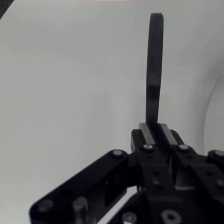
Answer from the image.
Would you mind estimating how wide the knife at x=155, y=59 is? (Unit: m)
0.011 metres
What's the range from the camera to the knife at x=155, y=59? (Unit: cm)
16.0 centimetres
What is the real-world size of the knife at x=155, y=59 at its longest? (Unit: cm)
8.4 centimetres
